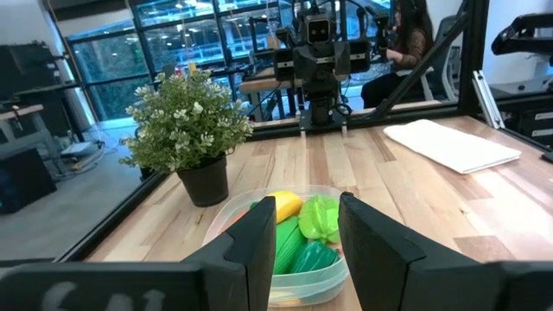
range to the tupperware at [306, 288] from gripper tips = 163 millimetres
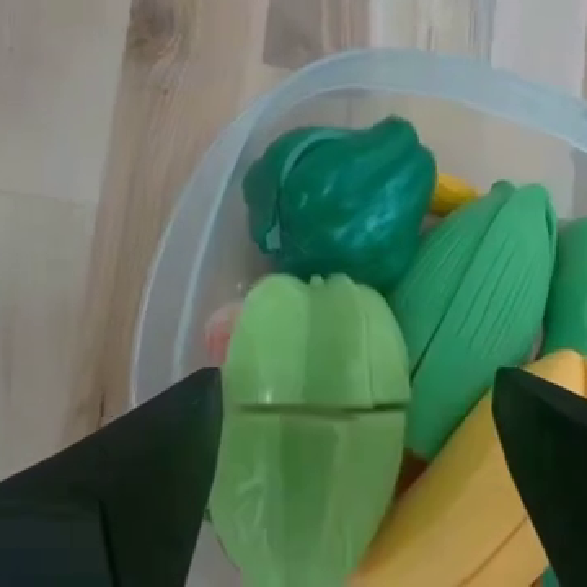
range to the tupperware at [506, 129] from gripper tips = 143 millimetres
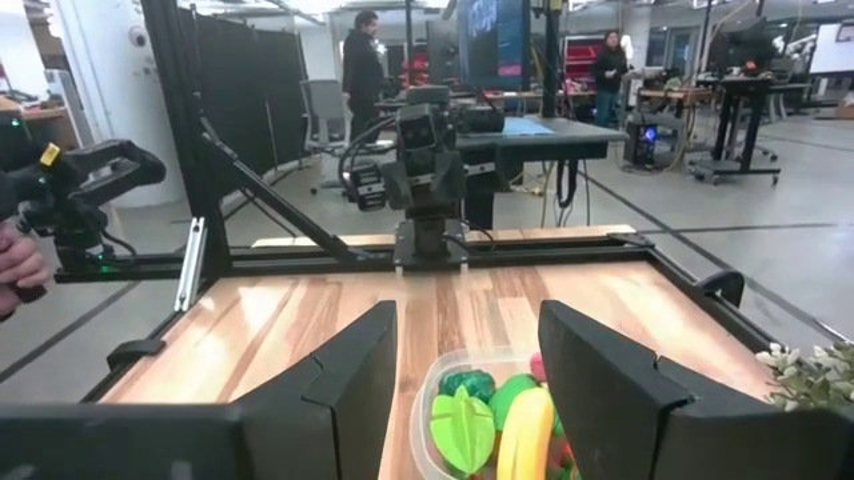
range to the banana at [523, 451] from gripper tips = 237 millimetres
